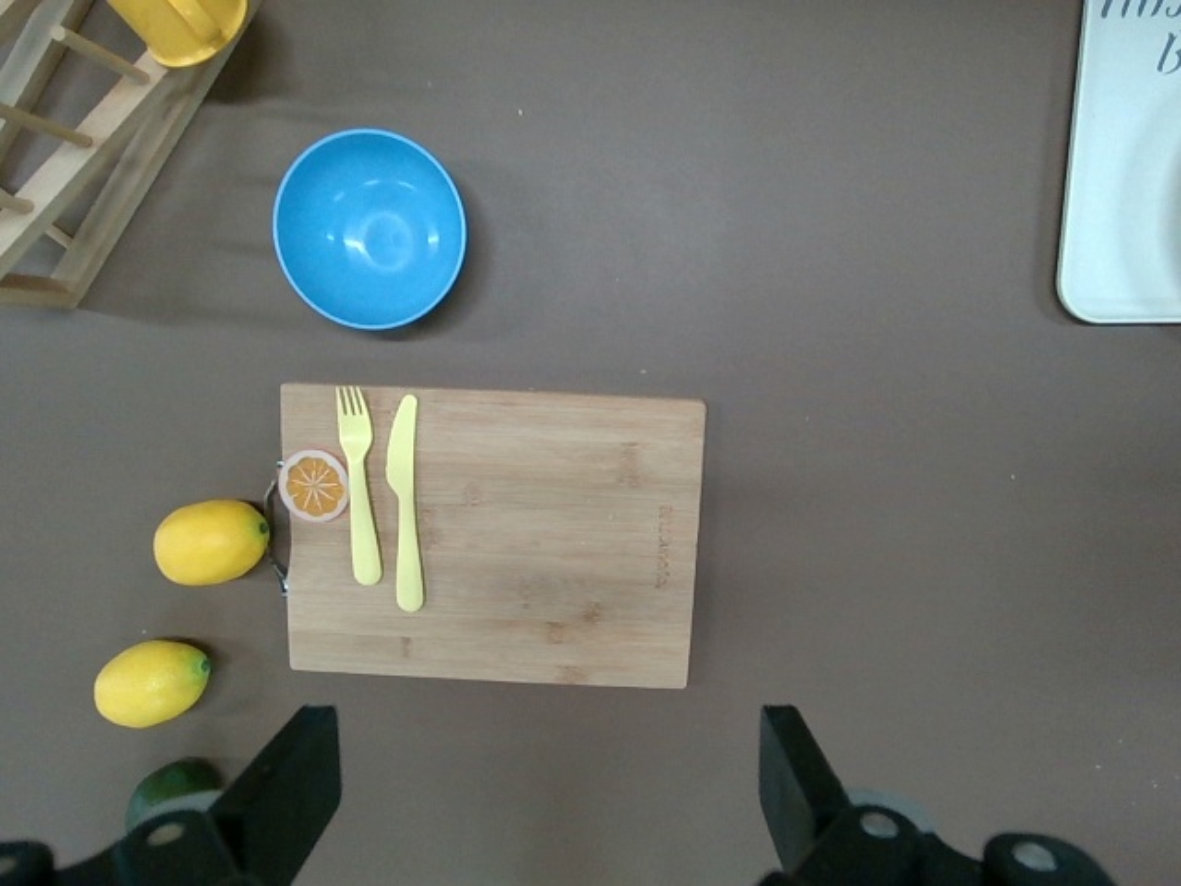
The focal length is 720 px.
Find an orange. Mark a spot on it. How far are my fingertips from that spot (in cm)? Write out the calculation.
Where the fingertips would meet: pixel (551, 721), depth: about 16.4 cm
Orange: pixel (314, 480), depth: about 55.8 cm
Ahead = object depth - fingertip depth = 55.8 - 16.4 = 39.4 cm
Right of the fingertips: about -21.0 cm
Down from the fingertips: about -3.9 cm
Total distance = sqrt(ahead^2 + right^2 + down^2) = sqrt(39.4^2 + (-21.0)^2 + (-3.9)^2) = 44.8 cm
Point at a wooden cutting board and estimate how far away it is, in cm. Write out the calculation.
Position in the image: (560, 499)
Opposite edges: (293, 525), (695, 545)
Size in the image = sqrt((695 - 293)^2 + (545 - 525)^2) = 402 px
Real size: about 32.0 cm
Depth = focal length * real size / size in the image = 720 * 32.0 / 402 = 57.3 cm
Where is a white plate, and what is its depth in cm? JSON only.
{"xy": [1121, 211], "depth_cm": 53.5}
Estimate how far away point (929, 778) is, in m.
0.611
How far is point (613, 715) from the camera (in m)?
0.605
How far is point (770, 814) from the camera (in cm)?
14.1
